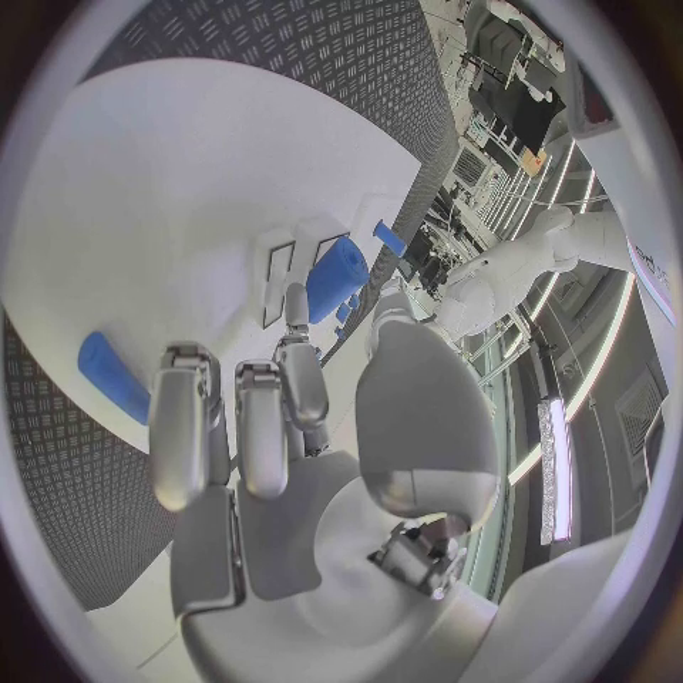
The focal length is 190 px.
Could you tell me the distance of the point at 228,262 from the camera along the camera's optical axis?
3.37 inches

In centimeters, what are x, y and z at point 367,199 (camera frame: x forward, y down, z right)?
(16.6, -11.0, 3.1)

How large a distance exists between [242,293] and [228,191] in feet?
0.17

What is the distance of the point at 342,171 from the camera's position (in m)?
0.11

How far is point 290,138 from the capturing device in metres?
0.07

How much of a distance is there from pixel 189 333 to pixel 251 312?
0.04 m

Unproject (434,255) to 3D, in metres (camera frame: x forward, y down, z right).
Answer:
(1.567, -0.632, 0.914)

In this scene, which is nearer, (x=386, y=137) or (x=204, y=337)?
(x=204, y=337)

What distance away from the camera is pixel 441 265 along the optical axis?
1610mm

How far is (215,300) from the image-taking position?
0.300 ft

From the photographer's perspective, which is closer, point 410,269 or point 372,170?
point 372,170

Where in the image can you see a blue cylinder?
(336, 278)

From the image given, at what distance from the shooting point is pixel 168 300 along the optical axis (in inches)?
2.58

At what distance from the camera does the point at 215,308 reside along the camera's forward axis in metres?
0.09

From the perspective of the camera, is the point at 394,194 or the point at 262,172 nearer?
the point at 262,172

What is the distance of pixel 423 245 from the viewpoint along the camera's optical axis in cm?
160.6

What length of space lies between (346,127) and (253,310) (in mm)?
116

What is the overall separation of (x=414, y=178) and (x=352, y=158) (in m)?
0.19
